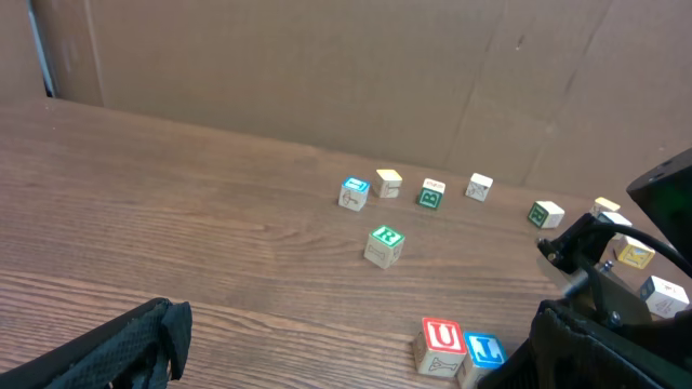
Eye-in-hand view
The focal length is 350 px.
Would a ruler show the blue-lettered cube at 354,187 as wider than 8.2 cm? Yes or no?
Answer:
no
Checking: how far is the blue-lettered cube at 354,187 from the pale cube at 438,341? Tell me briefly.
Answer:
Just about 23 cm.
